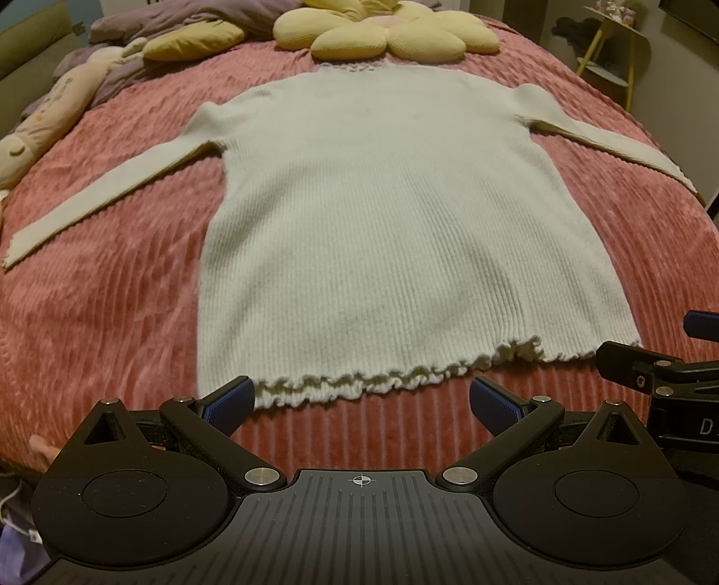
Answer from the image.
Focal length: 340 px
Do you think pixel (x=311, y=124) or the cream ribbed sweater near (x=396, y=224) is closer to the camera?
The cream ribbed sweater near (x=396, y=224), I think.

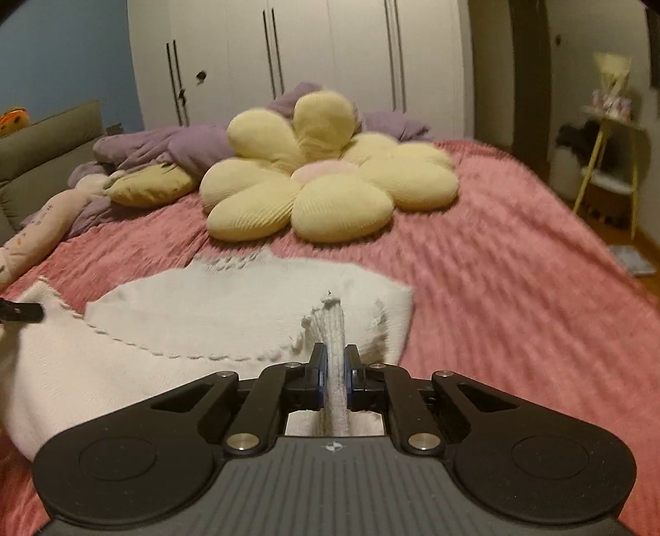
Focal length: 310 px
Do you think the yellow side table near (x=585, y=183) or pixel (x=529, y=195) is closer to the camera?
Pixel (x=529, y=195), I think.

